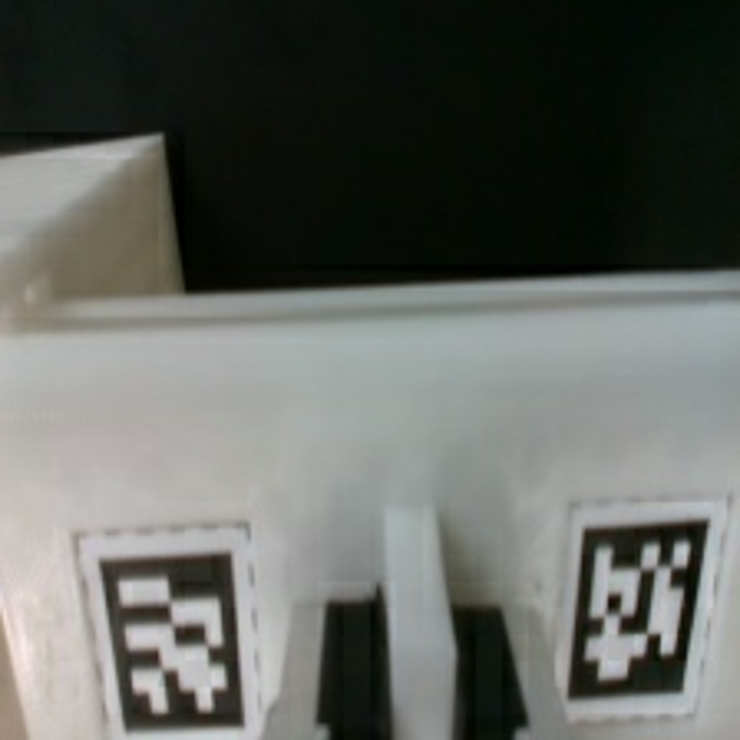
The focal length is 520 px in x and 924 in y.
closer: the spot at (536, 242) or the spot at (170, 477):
spot at (170, 477)
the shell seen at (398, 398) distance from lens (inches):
3.9
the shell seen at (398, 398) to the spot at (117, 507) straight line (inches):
2.2
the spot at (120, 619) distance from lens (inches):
4.3
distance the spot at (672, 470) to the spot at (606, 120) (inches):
1.8
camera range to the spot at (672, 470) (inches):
4.2
